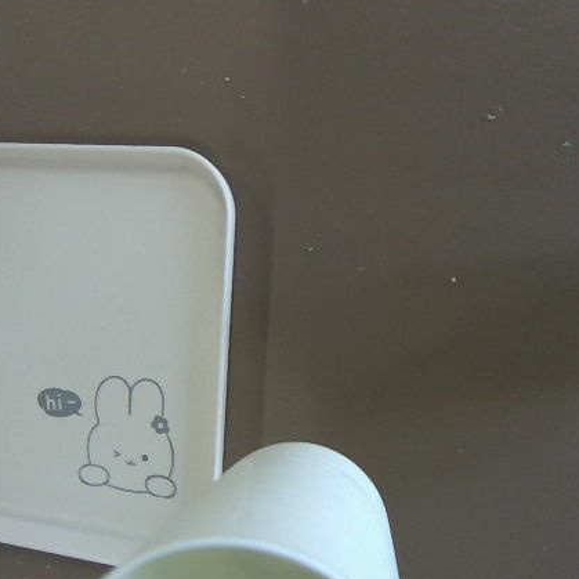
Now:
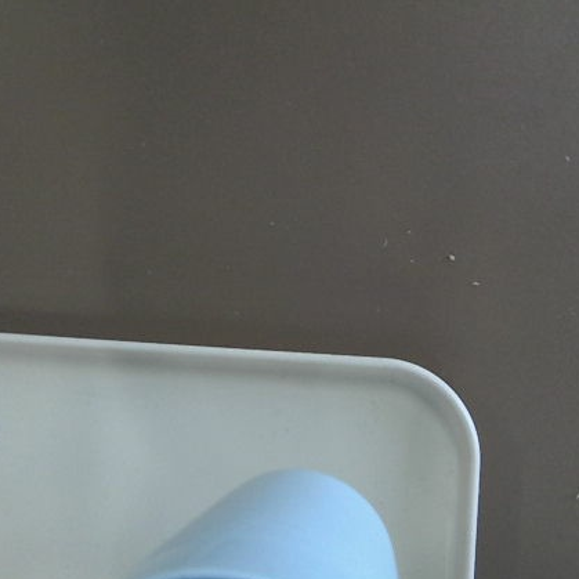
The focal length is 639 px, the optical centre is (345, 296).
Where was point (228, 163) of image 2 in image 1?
[83, 18]
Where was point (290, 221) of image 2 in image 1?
[123, 58]
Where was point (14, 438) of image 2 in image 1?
out of view
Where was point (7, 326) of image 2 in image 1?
out of view
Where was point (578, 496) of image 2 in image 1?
[311, 249]
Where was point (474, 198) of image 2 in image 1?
[243, 32]
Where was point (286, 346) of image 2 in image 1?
[120, 147]
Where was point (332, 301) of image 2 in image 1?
[149, 114]
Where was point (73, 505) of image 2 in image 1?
out of view
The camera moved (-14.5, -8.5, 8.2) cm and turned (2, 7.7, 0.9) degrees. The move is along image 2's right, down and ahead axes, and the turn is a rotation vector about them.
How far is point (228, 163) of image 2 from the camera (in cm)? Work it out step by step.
In image 1: (83, 18)
Lens distortion: small
Corrected for the turn = (83, 18) rotated by (-2, -7.7, -0.9) degrees = (-23, 31)
Shift in x = -23 - 228 = -251 px
Pixels from centre = -23 - 345 = -368 px
Depth = (focal length * move right - pixels from centre * move ahead) / shift = (639 * (-14.5) - (-368) * 8.2) / (-251) = (-9265.5 - (-3017.6)) / (-251) = -6247.9 / (-251) = 24.9 cm
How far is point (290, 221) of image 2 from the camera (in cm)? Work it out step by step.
In image 1: (123, 58)
Lens distortion: small
Corrected for the turn = (123, 58) rotated by (-2, -7.7, -0.9) degrees = (21, 74)
Shift in x = 21 - 290 = -269 px
Pixels from centre = 21 - 345 = -324 px
Depth = (focal length * move right - pixels from centre * move ahead) / shift = (639 * (-14.5) - (-324) * 8.2) / (-269) = (-9265.5 - (-2656.8)) / (-269) = -6608.7 / (-269) = 24.6 cm
